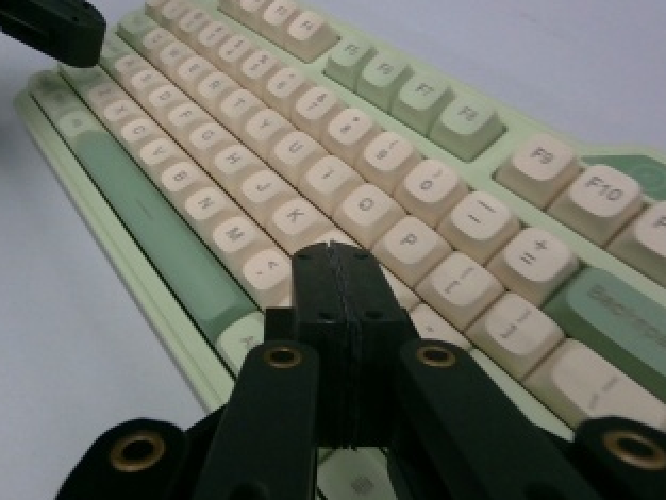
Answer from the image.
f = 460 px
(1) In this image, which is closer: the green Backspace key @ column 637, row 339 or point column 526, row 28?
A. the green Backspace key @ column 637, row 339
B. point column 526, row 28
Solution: A.
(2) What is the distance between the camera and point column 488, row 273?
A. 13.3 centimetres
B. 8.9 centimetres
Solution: A.
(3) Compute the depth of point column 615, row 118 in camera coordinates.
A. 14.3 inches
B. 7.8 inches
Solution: B.
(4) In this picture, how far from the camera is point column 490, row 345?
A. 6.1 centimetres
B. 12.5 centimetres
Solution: B.
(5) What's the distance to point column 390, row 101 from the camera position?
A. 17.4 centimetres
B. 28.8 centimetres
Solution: A.
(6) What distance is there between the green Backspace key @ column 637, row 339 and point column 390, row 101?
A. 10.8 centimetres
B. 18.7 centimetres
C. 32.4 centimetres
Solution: A.
